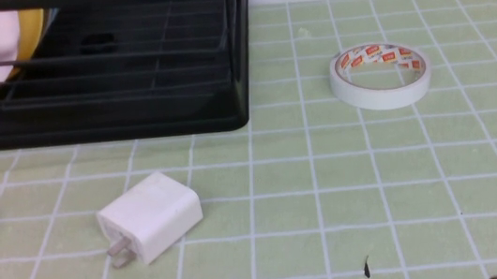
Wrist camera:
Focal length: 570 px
Not the length, the width: how wide is the charger?
Answer: 6.6 cm
Distance of the charger from the lens?
Answer: About 37.4 cm from the camera.
